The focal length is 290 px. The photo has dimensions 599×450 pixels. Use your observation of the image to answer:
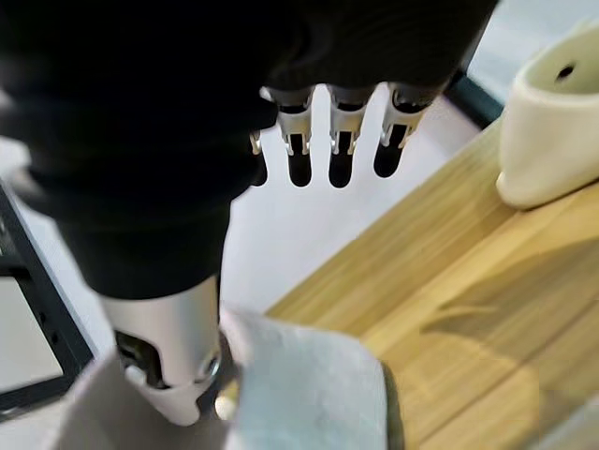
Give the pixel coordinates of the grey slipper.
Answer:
(299,395)

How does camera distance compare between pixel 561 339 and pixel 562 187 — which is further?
pixel 562 187

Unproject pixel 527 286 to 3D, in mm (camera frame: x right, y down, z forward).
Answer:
(103, 21, 125)

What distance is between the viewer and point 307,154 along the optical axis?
0.530 ft

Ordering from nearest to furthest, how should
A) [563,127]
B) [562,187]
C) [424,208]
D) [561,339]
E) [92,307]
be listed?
[561,339]
[563,127]
[562,187]
[424,208]
[92,307]

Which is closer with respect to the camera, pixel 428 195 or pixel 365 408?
pixel 365 408

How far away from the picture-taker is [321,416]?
110mm

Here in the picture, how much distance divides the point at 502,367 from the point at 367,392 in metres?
0.05

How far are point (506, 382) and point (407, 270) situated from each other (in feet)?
0.60

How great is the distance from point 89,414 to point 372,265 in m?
0.23

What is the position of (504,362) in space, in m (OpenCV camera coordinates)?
(0.071, 0.041, 0.096)

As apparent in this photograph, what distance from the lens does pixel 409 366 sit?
14.0cm

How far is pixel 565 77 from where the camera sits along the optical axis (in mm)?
180

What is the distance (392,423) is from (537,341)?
5.8 cm

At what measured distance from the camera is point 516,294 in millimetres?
126

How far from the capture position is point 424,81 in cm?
7.0

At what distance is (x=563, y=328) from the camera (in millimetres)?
87

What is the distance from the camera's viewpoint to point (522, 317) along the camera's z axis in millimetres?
109
